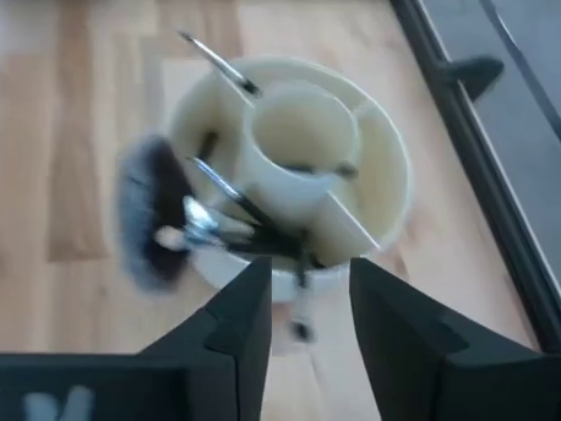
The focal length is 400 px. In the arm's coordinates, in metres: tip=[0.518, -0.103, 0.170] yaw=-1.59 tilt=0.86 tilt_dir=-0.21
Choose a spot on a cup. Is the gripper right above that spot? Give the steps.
Cup: at (370, 189)
Spot straight below the gripper: (231, 348)
Offset right in the picture ≈ 0.070 m
Offset up in the picture ≈ 0.084 m
Picture right, in the arm's axes = (cos(yaw), sin(yaw)) = (cos(-1.59), sin(-1.59)) = (-0.019, -1.000)
Picture up, in the arm's axes = (-sin(yaw), cos(yaw)) = (1.000, -0.019)
Move = offset right × picture right + offset up × picture up = 0.070 × (-0.019, -1.000) + 0.084 × (1.000, -0.019) = (0.083, -0.072) m
New position = tip + move = (0.518, -0.103) + (0.083, -0.072) = (0.601, -0.175) m
Distance to move = √(0.083² + (-0.072)²) = 0.110 m
Lined up (within 0.02 m)? 0.110 ≥ 0.02, so no
